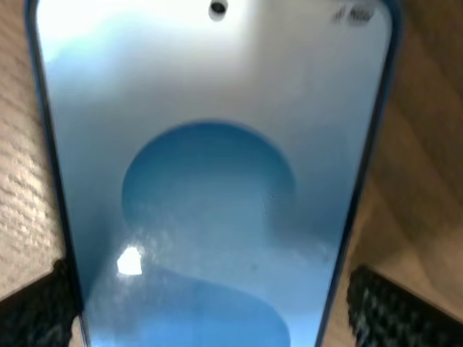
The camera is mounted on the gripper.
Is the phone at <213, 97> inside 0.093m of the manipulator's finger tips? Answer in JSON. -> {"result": true}
